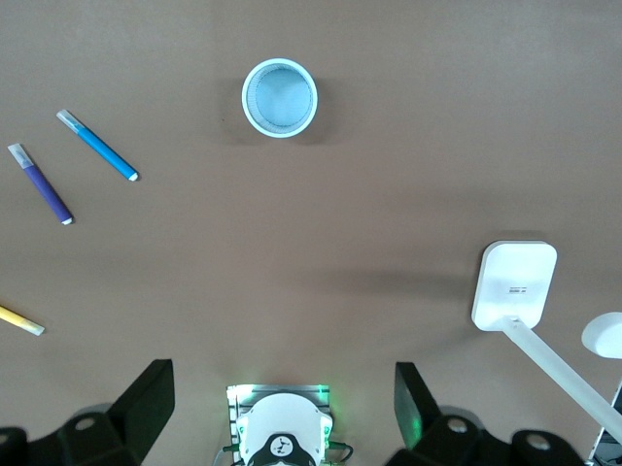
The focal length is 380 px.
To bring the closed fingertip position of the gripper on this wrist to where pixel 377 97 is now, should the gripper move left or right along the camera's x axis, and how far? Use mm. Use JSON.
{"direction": "right", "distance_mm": 102}

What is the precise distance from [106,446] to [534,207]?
0.651 m

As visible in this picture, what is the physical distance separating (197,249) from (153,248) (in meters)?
0.073

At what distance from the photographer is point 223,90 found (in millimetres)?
529

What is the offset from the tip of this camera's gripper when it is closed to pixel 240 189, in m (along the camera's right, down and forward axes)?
(-0.101, -0.129, 0.415)

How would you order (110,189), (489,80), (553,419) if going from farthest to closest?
(553,419), (110,189), (489,80)

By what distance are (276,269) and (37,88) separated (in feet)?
1.419

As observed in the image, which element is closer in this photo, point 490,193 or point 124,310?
point 490,193

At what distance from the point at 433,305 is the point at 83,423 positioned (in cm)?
61.9

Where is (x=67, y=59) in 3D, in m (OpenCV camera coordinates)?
(-0.339, -0.241, 0.513)

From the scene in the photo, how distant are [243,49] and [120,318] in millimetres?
491

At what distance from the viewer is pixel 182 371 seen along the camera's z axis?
69.5 centimetres

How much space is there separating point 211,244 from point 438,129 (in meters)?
0.393

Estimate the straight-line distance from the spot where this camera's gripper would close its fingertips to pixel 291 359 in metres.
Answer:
0.554

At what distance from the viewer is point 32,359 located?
68.1 centimetres

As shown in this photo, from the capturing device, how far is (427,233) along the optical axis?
1.997ft

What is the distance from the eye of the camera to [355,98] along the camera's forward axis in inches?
21.08

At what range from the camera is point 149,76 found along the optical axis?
20.53 inches

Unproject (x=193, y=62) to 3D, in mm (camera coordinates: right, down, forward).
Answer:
(-165, -238, 516)

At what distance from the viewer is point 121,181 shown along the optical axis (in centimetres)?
57.1

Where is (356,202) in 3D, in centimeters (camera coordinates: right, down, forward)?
(6.7, -5.0, 58.8)

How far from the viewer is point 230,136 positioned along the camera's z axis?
55.1 cm

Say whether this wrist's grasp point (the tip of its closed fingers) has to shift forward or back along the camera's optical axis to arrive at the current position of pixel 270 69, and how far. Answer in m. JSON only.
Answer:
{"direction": "forward", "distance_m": 0.310}

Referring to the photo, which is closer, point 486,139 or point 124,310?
point 486,139

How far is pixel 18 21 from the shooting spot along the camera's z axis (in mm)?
497

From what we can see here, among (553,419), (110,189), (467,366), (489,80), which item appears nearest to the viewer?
(489,80)

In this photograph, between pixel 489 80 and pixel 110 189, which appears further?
pixel 110 189
